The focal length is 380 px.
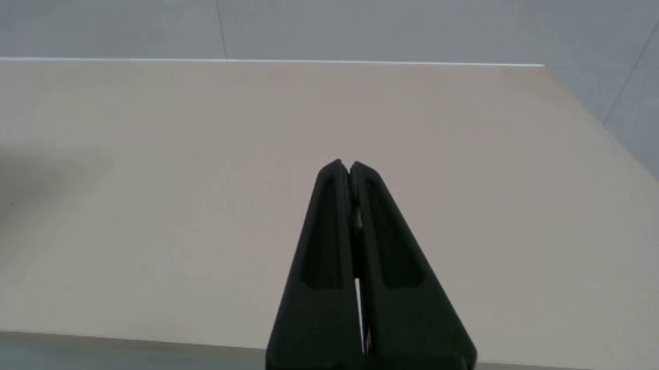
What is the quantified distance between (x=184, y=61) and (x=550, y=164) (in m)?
0.558

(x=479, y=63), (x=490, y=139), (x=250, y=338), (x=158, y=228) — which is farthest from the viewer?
(x=479, y=63)

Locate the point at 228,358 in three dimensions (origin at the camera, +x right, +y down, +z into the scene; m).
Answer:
(-0.079, 0.136, 0.294)

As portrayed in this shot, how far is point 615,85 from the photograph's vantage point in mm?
712

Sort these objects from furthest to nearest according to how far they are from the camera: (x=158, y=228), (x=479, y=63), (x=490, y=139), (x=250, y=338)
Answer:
(x=479, y=63)
(x=490, y=139)
(x=158, y=228)
(x=250, y=338)

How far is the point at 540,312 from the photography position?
317 millimetres

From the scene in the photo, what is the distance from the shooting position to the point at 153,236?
36.6 cm

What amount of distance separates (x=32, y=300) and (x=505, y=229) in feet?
1.425

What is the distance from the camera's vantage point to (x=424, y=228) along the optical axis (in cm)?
37.6

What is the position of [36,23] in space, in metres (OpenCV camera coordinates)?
(-0.583, -0.322, 0.737)

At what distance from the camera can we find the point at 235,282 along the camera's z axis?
1.086 feet

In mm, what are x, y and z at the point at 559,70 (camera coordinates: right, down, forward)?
(422, -211, 701)

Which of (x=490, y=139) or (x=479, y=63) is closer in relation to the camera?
(x=490, y=139)

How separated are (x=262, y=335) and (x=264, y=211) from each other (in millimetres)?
130

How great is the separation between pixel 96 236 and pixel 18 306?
0.082m

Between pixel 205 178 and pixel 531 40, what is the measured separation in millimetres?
606

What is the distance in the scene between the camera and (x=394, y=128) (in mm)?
490

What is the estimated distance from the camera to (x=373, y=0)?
647mm

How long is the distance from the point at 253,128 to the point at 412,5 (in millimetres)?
373

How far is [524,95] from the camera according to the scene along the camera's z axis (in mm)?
548

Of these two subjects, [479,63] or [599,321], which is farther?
[479,63]

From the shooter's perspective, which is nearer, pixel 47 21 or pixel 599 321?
pixel 599 321

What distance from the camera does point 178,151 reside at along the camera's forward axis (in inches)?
17.95
